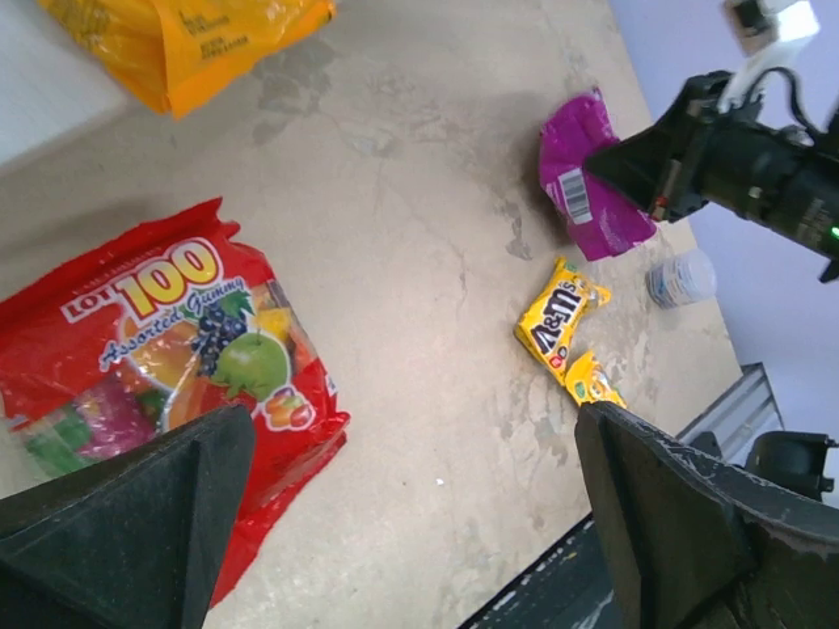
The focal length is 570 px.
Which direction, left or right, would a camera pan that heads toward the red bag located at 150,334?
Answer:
left
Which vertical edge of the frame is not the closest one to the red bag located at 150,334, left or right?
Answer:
right
